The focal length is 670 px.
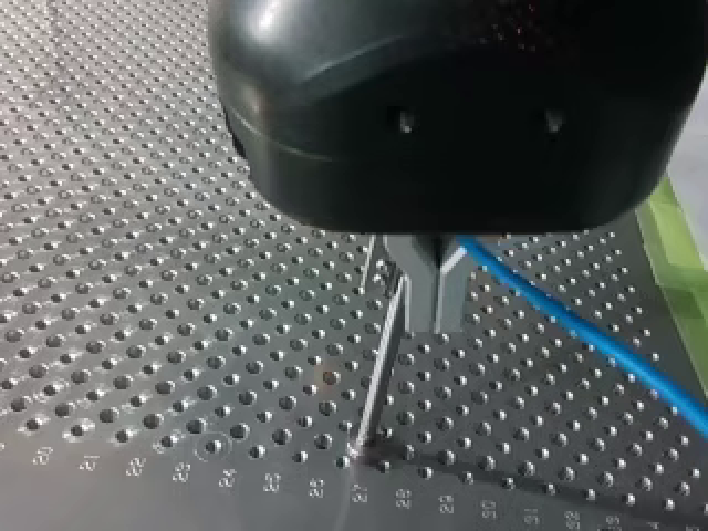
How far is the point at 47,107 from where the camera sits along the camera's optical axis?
0.514m

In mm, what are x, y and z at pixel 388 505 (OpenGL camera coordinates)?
(15, -108, -299)

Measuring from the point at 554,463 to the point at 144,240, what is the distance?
268mm

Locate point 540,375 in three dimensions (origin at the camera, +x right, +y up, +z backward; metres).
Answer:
(0.105, -0.062, -0.373)

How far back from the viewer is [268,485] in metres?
0.300

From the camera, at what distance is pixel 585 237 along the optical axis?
1.574ft

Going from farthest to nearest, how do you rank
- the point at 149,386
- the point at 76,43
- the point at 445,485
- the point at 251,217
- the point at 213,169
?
the point at 76,43 > the point at 213,169 > the point at 251,217 > the point at 149,386 > the point at 445,485

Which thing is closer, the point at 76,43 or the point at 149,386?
the point at 149,386

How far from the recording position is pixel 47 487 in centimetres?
28.6

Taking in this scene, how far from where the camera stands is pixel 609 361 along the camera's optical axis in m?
0.390

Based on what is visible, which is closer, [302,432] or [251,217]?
[302,432]

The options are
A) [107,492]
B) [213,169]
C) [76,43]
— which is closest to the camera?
[107,492]

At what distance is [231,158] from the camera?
0.496 metres

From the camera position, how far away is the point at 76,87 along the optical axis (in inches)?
21.31

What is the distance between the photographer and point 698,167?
59.9cm

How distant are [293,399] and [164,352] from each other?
71mm

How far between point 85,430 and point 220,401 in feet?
0.199

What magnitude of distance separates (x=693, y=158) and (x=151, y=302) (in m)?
0.498

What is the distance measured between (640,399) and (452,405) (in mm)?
110

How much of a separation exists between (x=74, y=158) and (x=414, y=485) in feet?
1.059

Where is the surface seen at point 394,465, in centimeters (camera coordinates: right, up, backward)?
(1.9, -9.5, -31.6)

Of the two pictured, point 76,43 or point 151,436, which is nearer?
point 151,436

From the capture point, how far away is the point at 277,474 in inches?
12.00
